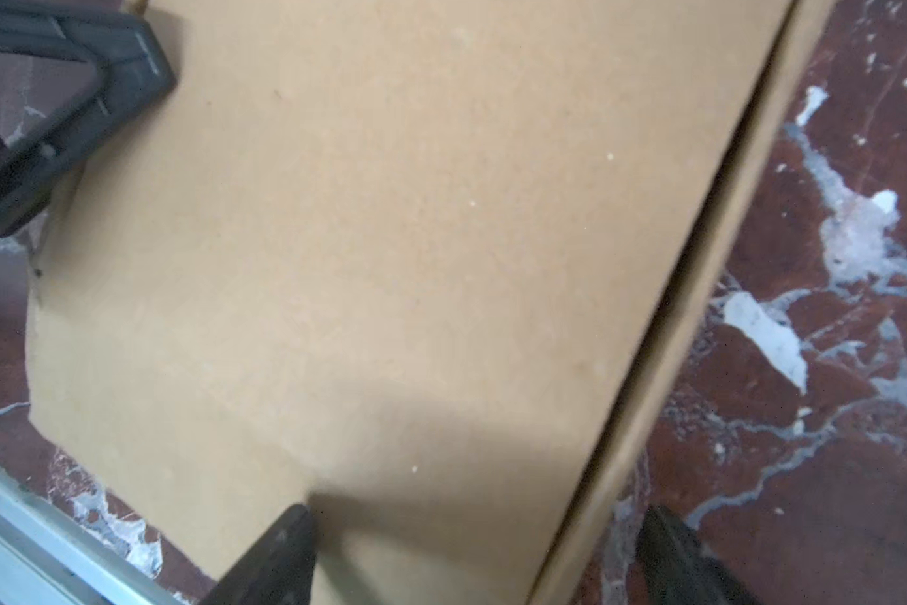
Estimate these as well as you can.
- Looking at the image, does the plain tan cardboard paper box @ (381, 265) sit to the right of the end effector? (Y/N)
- N.
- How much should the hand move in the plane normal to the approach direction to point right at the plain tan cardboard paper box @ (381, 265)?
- It's 1.8 centimetres to the left and 4.7 centimetres up in the gripper's frame.
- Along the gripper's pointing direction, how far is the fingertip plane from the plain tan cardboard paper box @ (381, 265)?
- 2.2 centimetres along the approach axis.
